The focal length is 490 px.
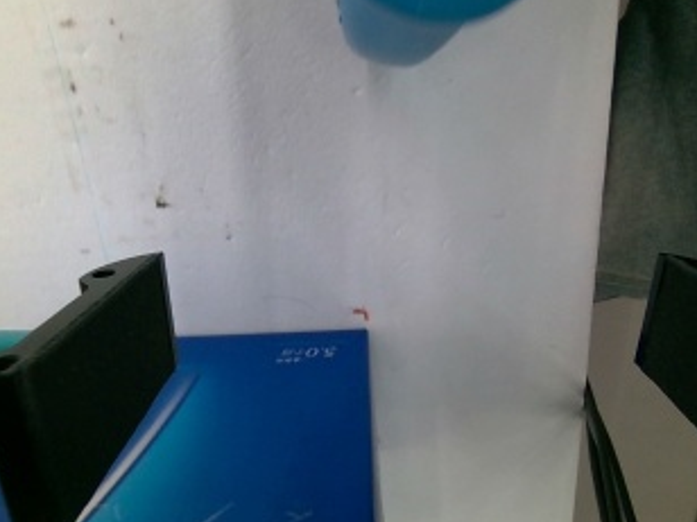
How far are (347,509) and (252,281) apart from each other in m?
0.159

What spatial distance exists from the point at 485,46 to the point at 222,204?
17.0 centimetres

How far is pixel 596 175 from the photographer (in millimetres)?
278

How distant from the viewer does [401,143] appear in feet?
0.902

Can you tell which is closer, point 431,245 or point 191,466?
point 191,466

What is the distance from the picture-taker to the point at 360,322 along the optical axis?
309mm

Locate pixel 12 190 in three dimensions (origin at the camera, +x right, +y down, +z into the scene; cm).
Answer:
(-19.4, -4.1, 28.8)

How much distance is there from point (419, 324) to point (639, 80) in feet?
0.807

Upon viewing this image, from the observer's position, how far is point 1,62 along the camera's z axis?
26.6 cm

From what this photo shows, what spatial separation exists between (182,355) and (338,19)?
20.8 cm

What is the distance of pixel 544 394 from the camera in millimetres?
322

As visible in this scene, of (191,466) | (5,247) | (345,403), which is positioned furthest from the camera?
(5,247)

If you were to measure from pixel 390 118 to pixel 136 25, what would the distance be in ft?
0.465

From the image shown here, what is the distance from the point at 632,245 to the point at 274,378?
289 mm

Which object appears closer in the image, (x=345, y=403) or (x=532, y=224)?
(x=345, y=403)

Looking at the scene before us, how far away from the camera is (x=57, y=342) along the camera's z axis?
6.6 cm

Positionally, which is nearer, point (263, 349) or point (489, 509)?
point (263, 349)

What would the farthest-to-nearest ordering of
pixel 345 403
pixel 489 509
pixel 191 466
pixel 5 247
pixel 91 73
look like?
pixel 489 509, pixel 5 247, pixel 91 73, pixel 345 403, pixel 191 466

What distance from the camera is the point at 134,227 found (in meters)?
0.293

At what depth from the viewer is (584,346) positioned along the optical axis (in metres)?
0.311

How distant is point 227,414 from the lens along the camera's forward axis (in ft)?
0.762

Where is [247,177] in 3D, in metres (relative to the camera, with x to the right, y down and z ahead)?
(-0.057, -0.048, 0.282)

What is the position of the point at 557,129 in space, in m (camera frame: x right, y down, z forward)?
(0.117, -0.073, 0.271)
